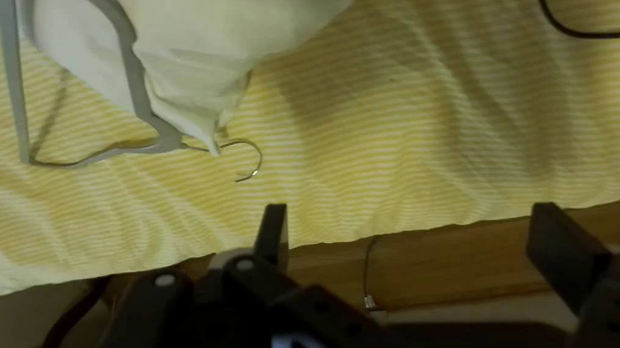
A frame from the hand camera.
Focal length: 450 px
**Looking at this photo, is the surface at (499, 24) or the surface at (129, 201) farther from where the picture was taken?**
The surface at (129, 201).

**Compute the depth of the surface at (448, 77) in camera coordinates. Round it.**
36 centimeters.

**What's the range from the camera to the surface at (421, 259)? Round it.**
154 centimeters.

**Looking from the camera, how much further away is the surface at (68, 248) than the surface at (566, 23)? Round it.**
25 centimeters.

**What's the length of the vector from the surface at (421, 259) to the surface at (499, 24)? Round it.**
130 centimeters.

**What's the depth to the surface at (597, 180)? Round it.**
40 centimeters.

